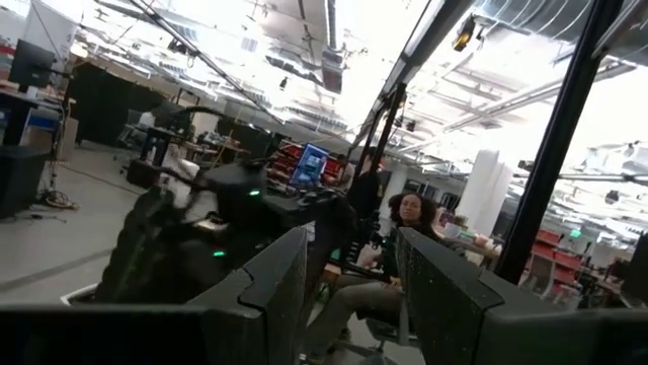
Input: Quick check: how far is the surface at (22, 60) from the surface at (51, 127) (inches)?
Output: approx. 29 in
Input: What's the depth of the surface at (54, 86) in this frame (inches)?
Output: approx. 148 in
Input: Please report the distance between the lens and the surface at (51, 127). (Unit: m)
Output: approx. 3.72 m
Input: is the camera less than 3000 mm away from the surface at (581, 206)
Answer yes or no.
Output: no
